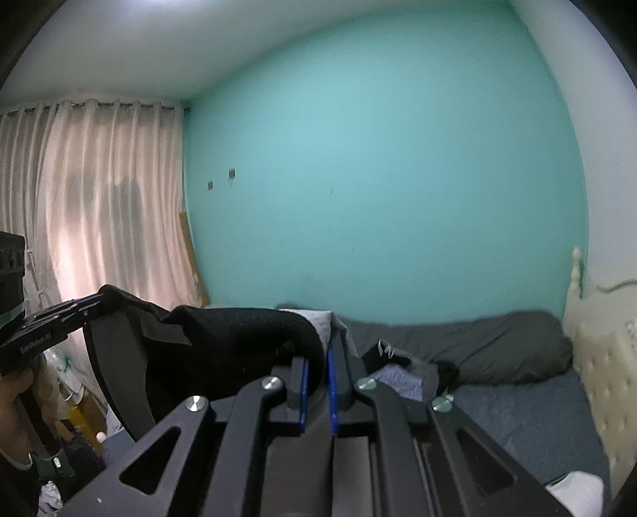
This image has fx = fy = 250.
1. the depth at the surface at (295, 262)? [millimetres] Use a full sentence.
Seen from the camera, the surface at (295, 262) lies at a depth of 1535 mm.
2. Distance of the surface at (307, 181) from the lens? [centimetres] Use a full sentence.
In this image, the depth of the surface at (307, 181) is roughly 136.5 cm.
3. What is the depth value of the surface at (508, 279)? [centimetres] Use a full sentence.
Relative to the camera, the surface at (508, 279) sits at a depth of 94.6 cm.
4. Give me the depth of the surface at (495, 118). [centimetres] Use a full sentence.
The estimated depth of the surface at (495, 118) from the camera is 77.9 cm.
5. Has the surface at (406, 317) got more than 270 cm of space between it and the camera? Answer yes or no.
No.
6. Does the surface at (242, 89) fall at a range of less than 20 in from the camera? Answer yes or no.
No.
